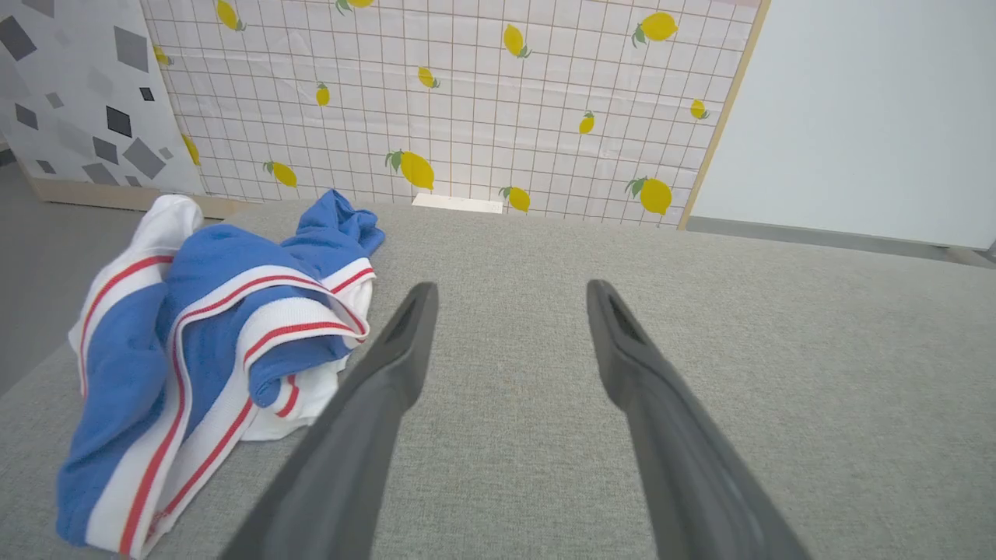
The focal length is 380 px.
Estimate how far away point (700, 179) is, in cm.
83.5
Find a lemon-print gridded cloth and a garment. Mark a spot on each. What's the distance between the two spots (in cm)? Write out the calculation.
Lemon-print gridded cloth: pixel (538, 103), depth ≈ 77.3 cm
Garment: pixel (219, 329), depth ≈ 19.8 cm
Offset in the image plane ≈ 43.0 cm
Depth offset = 77.3 − 19.8 = 57.5 cm
Straight-line distance = √(offset in the image plane² + depth offset²) = √(43.0² + 57.5²) = 71.8 cm
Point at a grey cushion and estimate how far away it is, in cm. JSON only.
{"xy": [828, 344], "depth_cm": 29.2}
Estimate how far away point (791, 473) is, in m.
0.202
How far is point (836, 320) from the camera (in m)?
0.321
